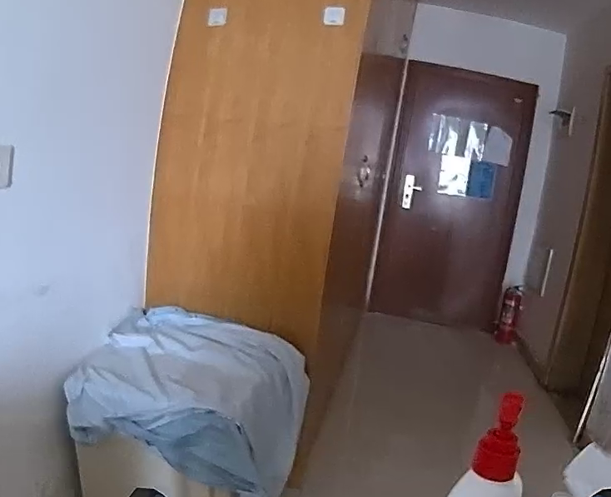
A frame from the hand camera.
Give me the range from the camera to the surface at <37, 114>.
0.985 metres
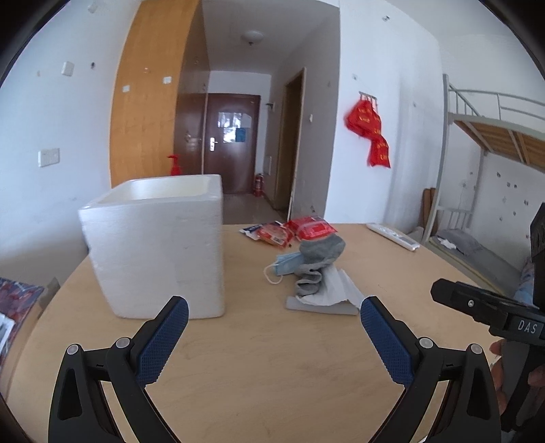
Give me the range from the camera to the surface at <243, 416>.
0.140 metres
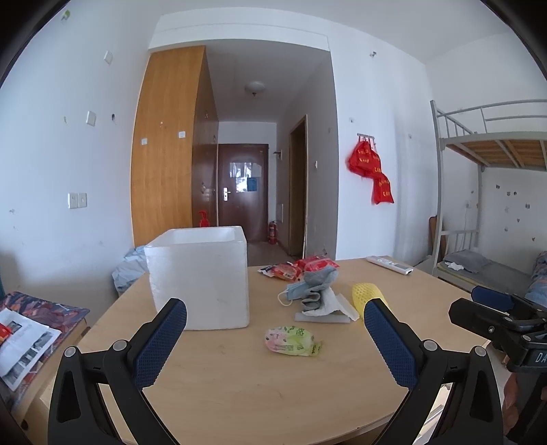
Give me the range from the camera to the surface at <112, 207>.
1.206 metres
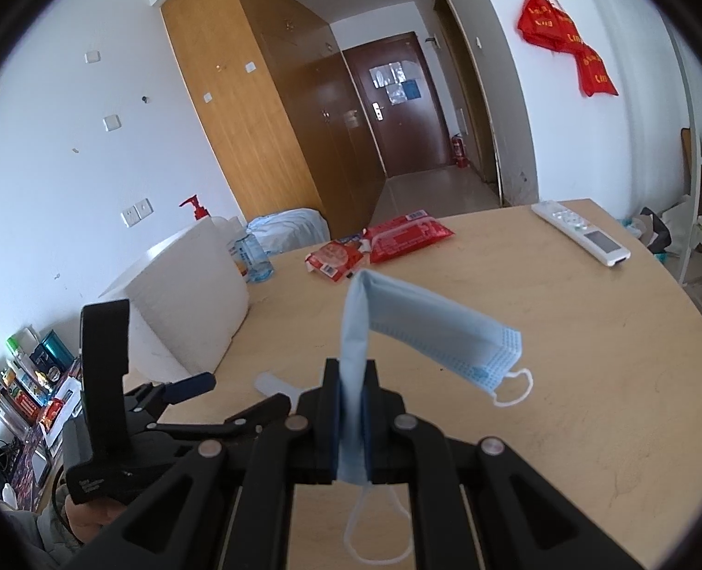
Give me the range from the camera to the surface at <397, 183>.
3.477 metres
